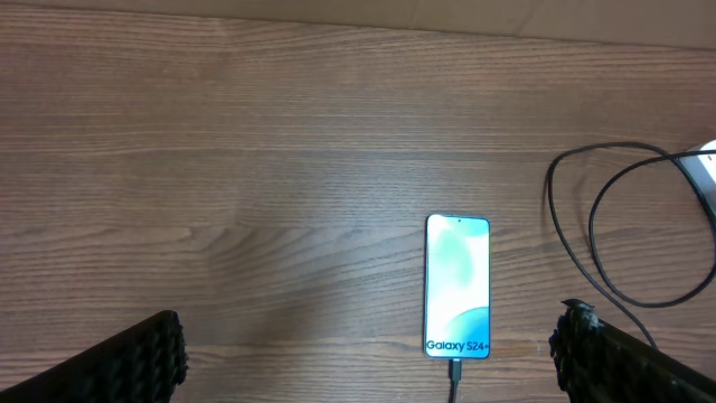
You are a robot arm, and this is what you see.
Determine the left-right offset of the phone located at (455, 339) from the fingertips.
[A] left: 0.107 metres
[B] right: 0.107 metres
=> [B] right: 0.107 metres
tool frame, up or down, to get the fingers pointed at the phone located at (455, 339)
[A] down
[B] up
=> [A] down
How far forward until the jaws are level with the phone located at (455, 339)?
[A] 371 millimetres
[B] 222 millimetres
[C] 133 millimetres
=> [B] 222 millimetres
